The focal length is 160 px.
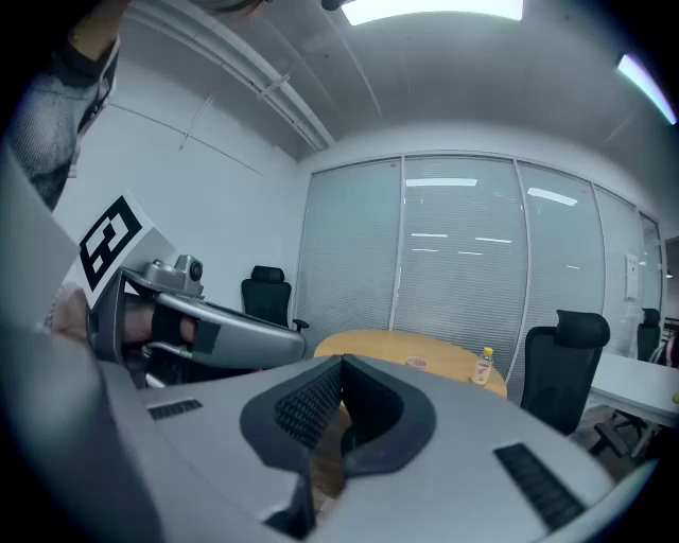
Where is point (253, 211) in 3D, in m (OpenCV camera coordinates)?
(-0.894, -0.656, 1.440)

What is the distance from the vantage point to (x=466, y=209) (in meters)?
1.065

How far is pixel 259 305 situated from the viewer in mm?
1472

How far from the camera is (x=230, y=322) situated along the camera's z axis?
3.20 inches

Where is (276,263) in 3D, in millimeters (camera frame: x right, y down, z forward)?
(-739, -142, 1747)

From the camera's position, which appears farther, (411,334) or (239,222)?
(239,222)

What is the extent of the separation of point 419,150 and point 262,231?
178.9cm

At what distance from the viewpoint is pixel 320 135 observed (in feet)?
4.917

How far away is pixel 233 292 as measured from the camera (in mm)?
1364

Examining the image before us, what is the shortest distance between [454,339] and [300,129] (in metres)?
2.561

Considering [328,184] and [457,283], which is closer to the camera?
[457,283]

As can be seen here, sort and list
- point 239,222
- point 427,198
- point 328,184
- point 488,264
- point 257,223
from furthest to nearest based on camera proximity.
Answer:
1. point 328,184
2. point 257,223
3. point 239,222
4. point 427,198
5. point 488,264

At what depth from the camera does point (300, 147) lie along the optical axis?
5.982 feet

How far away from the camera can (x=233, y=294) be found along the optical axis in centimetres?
136.6

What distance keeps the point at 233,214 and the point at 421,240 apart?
5.568 ft

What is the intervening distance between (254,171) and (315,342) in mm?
1924

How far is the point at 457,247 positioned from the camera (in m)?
1.102
